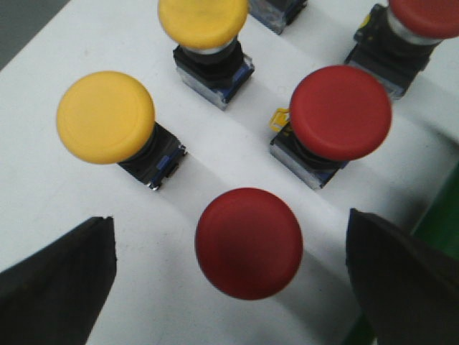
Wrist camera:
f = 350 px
Is the red button @ (249, 240)'s width under 2 inches?
=> yes
Is the yellow button @ (105, 111)'s width under 3.7 inches?
=> yes
